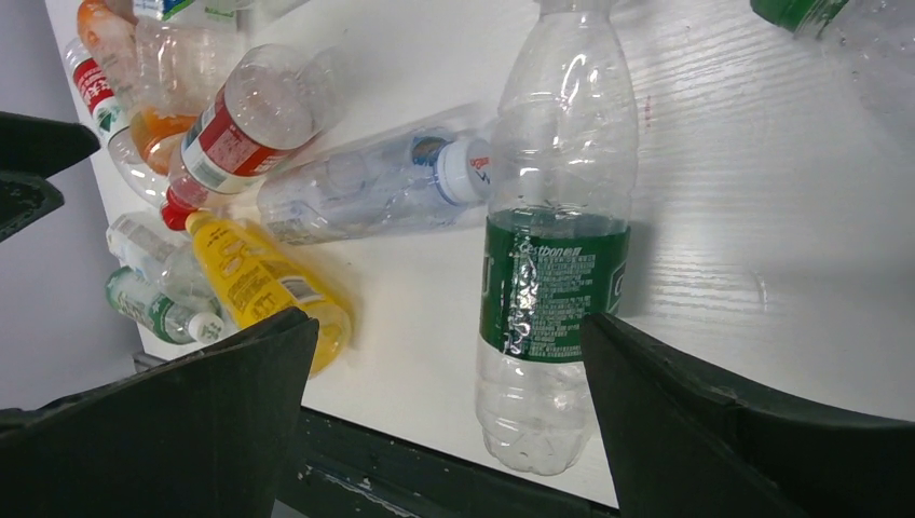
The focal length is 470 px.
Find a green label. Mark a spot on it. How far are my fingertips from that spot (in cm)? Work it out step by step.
Where the fingertips would meet: pixel (446, 314), depth ≈ 14.9 cm
Green label: pixel (550, 277), depth ≈ 18.6 cm
Forward = object depth − fingertip depth = 18.6 − 14.9 = 3.7 cm
Right of the fingertips ≈ 4.1 cm
Down from the fingertips ≈ -1.0 cm
Straight-line distance = √(forward² + right² + down²) = √(3.7² + 4.1² + (-1.0)²) = 5.6 cm
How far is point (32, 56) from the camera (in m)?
0.678
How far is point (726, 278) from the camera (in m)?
0.200
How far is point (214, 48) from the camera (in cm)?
36.3
